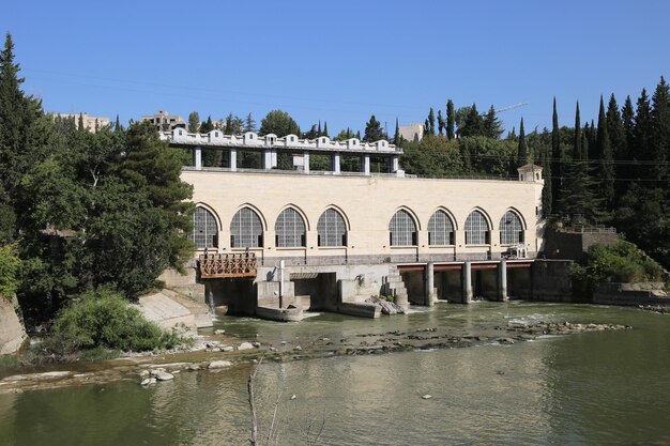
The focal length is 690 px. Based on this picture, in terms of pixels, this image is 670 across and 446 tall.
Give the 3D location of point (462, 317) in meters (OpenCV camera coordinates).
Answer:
(6.98, 5.14, 37.69)

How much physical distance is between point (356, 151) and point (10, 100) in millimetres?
27425

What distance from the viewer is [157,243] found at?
3020cm

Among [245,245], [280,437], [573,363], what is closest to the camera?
[280,437]

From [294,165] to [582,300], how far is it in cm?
2115

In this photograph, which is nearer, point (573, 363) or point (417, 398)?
point (417, 398)

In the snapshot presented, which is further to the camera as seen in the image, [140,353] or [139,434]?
[140,353]

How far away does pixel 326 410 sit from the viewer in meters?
19.0

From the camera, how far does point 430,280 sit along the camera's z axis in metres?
42.9

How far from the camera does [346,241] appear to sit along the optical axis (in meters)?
44.2

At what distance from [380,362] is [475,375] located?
3.79 m

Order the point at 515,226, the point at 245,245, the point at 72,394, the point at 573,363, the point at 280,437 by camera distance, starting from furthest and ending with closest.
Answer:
the point at 515,226
the point at 245,245
the point at 573,363
the point at 72,394
the point at 280,437

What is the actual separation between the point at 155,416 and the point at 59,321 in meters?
9.13

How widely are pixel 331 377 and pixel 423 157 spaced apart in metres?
53.2

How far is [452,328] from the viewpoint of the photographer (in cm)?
3341

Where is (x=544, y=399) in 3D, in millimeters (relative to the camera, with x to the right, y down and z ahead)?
(6109, 5156, 20156)

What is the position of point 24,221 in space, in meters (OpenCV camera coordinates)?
(-13.40, -0.05, 29.75)

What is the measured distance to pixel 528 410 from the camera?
62.6 ft

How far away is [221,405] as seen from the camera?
19109 mm

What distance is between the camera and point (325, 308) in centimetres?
4041

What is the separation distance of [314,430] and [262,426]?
4.35 ft

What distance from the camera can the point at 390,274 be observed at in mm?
40812

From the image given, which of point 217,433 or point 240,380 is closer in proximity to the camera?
point 217,433
